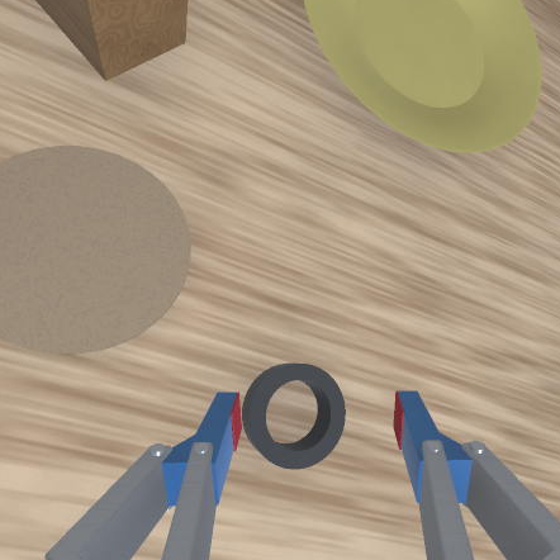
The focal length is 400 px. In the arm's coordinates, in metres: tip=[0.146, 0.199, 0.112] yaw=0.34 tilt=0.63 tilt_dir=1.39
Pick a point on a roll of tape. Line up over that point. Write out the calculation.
Roll of tape: pixel (322, 426)
Where the gripper would land if lowered vertically: (294, 402)
Error right in the image ≈ 0.011 m
Error up in the image ≈ -0.010 m
Image right, in the arm's axes = (cos(yaw), sin(yaw)) = (cos(0.34), sin(0.34)) = (0.943, 0.333)
Image up, in the arm's axes = (-sin(yaw), cos(yaw)) = (-0.333, 0.943)
Move = error right × image right + error up × image up = 0.011 × (0.943, 0.333) + (-0.010) × (-0.333, 0.943) = (0.014, -0.006) m
Goal = tip + move = (0.146, 0.199) + (0.014, -0.006) = (0.160, 0.193) m
Distance to move = √(0.014² + (-0.006)²) = 0.015 m
Already lined up (within 0.02 m)? 0.015 < 0.02, so yes
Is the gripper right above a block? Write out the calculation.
Block: pixel (115, 14)
Where the gripper would land if lowered vertically: (294, 402)
Error right in the image ≈ -0.094 m
Error up in the image ≈ 0.169 m
Image right, in the arm's axes = (cos(yaw), sin(yaw)) = (cos(0.34), sin(0.34)) = (0.943, 0.333)
Image up, in the arm's axes = (-sin(yaw), cos(yaw)) = (-0.333, 0.943)
Move = error right × image right + error up × image up = -0.094 × (0.943, 0.333) + 0.169 × (-0.333, 0.943) = (-0.145, 0.128) m
Goal = tip + move = (0.146, 0.199) + (-0.145, 0.128) = (0.001, 0.327) m
Distance to move = √((-0.145)² + 0.128²) = 0.193 m
Lined up (within 0.02 m)? 0.193 ≥ 0.02, so no
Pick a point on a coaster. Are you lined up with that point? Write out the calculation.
Coaster: pixel (66, 250)
Where the gripper would land if lowered vertically: (294, 402)
Error right in the image ≈ -0.109 m
Error up in the image ≈ 0.070 m
Image right, in the arm's axes = (cos(yaw), sin(yaw)) = (cos(0.34), sin(0.34)) = (0.943, 0.333)
Image up, in the arm's axes = (-sin(yaw), cos(yaw)) = (-0.333, 0.943)
Move = error right × image right + error up × image up = -0.109 × (0.943, 0.333) + 0.070 × (-0.333, 0.943) = (-0.126, 0.030) m
Goal = tip + move = (0.146, 0.199) + (-0.126, 0.030) = (0.020, 0.229) m
Distance to move = √((-0.126)² + 0.030²) = 0.130 m
Lined up (within 0.02 m)? 0.130 ≥ 0.02, so no
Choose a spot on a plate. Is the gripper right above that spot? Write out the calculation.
Plate: pixel (431, 52)
Where the gripper would land if lowered vertically: (294, 402)
Error right in the image ≈ 0.099 m
Error up in the image ≈ 0.238 m
Image right, in the arm's axes = (cos(yaw), sin(yaw)) = (cos(0.34), sin(0.34)) = (0.943, 0.333)
Image up, in the arm's axes = (-sin(yaw), cos(yaw)) = (-0.333, 0.943)
Move = error right × image right + error up × image up = 0.099 × (0.943, 0.333) + 0.238 × (-0.333, 0.943) = (0.014, 0.257) m
Goal = tip + move = (0.146, 0.199) + (0.014, 0.257) = (0.160, 0.456) m
Distance to move = √(0.014² + 0.257²) = 0.257 m
Lined up (within 0.02 m)? 0.257 ≥ 0.02, so no
